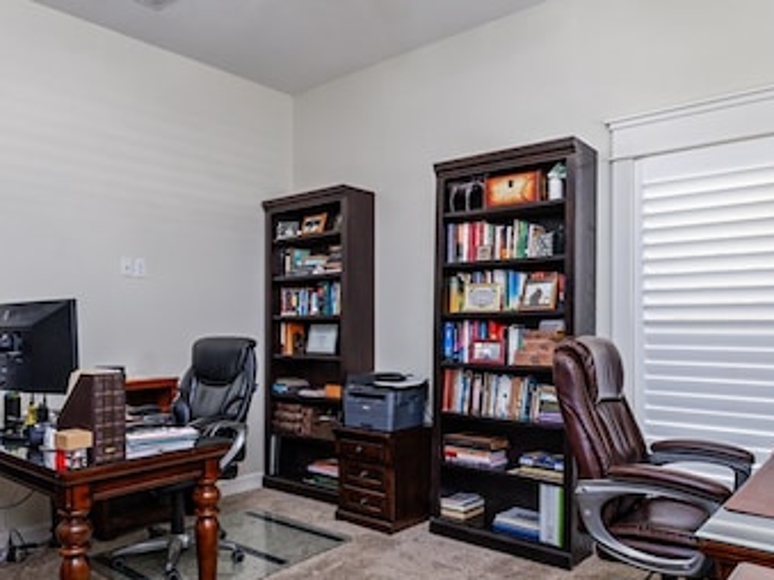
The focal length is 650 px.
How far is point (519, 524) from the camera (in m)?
3.396
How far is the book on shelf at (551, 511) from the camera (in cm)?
319.1
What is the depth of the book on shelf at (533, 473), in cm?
324.0
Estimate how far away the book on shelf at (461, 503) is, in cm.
359.3
